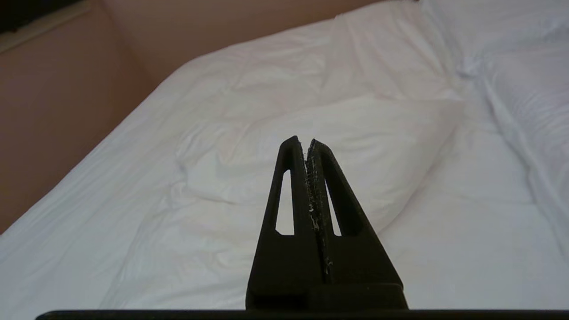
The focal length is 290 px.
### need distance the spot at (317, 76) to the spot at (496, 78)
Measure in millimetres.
625 millimeters

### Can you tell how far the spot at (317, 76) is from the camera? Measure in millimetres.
1198 millimeters

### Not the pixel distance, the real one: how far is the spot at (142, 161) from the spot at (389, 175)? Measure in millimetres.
937 millimeters

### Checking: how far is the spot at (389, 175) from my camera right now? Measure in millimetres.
562 millimeters

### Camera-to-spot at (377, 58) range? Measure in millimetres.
1093 millimeters

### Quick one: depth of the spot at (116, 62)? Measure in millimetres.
2472 millimeters

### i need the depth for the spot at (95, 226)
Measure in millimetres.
890 millimeters

